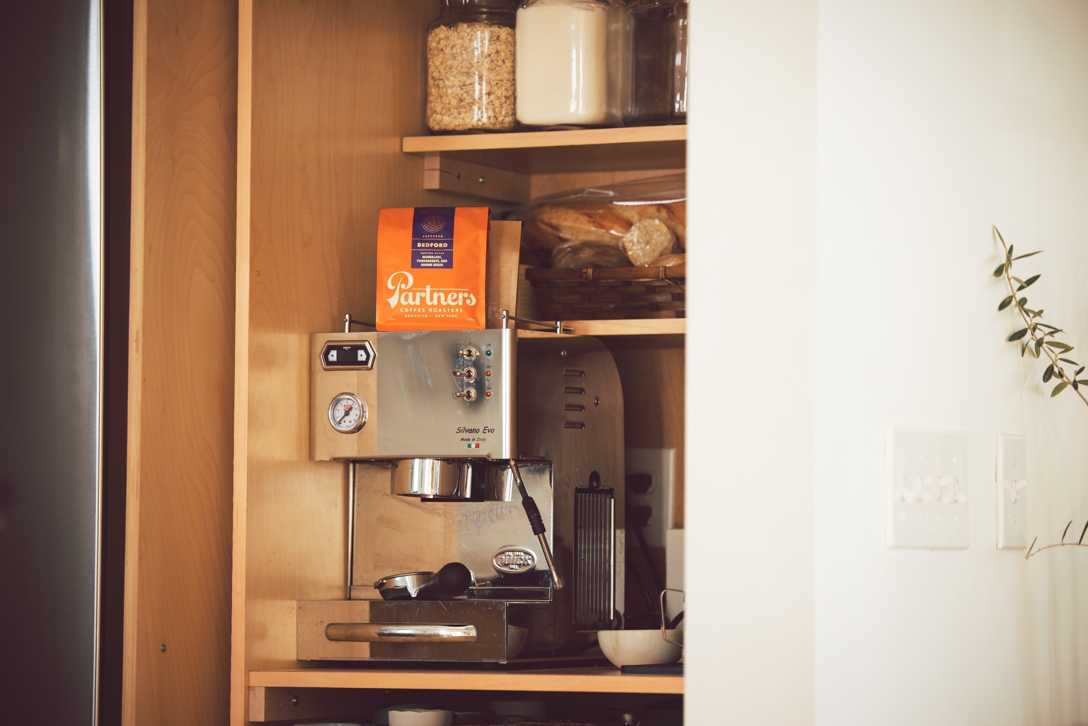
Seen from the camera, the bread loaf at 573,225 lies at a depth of 2.6 m.
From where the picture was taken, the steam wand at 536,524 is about 2.3 m away.
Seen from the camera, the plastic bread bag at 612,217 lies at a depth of 2.5 m.
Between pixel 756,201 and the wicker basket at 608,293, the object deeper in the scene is the wicker basket at 608,293.
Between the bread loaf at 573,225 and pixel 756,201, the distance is 0.7 m.
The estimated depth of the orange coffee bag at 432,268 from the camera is 2.4 m.
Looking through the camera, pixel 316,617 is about 2.4 m away.
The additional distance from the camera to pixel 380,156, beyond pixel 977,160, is 0.5 m.
